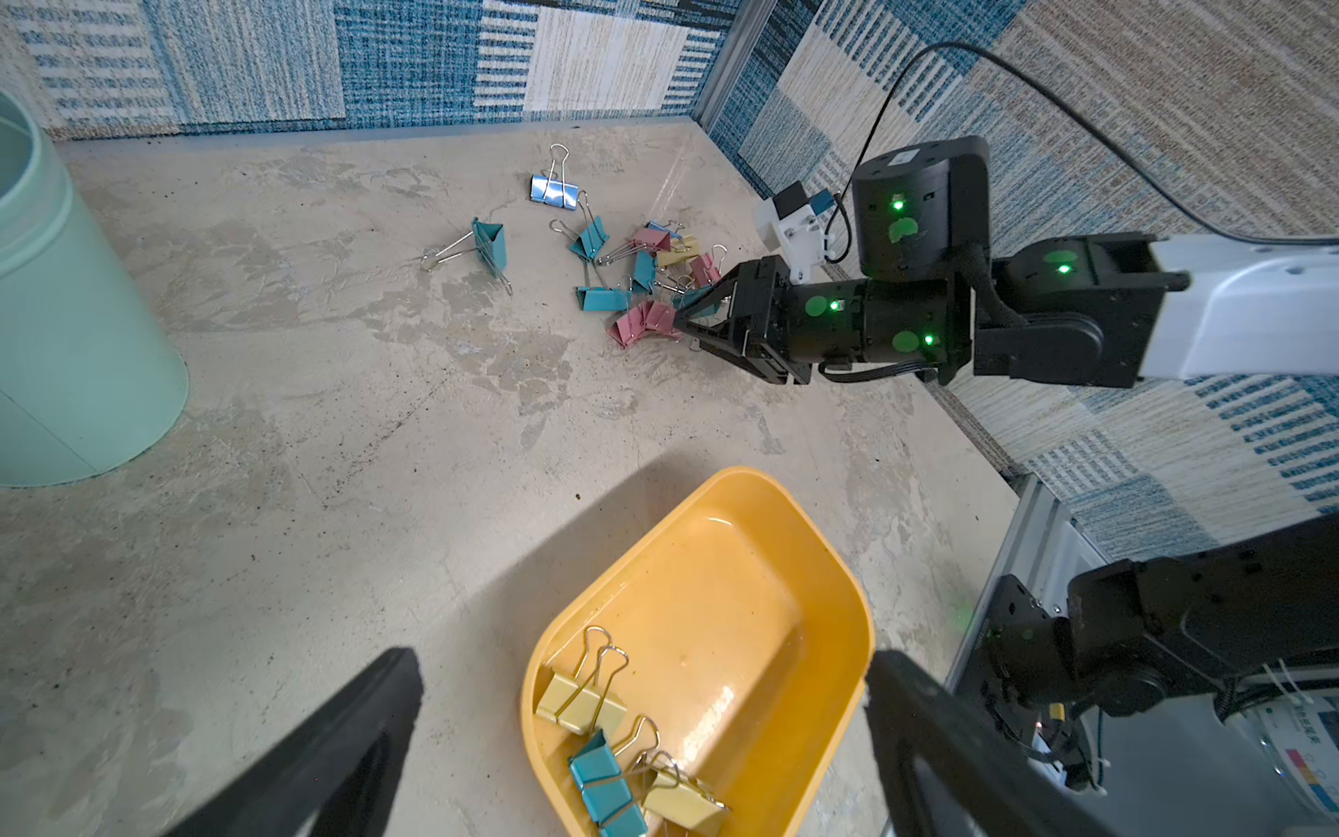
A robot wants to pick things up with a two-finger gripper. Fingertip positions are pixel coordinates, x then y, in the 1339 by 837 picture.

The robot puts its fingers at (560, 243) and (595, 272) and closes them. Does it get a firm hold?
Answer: No

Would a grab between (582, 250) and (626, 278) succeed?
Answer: No

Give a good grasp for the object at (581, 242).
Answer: [[575, 232], [609, 259]]

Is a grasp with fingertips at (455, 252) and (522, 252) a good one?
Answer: Yes

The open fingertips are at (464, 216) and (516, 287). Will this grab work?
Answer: Yes

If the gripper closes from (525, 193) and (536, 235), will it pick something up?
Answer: No

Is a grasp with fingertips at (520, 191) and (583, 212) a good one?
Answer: Yes

